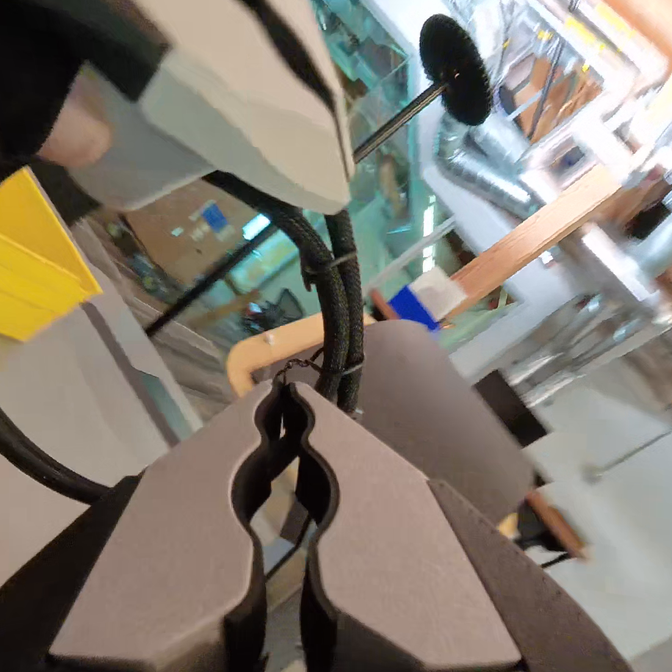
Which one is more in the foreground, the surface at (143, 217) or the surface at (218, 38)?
surface at (218, 38)
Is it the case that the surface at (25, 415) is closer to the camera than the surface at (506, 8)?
yes
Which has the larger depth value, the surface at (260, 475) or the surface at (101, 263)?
surface at (101, 263)
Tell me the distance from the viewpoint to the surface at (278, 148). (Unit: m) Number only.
0.116
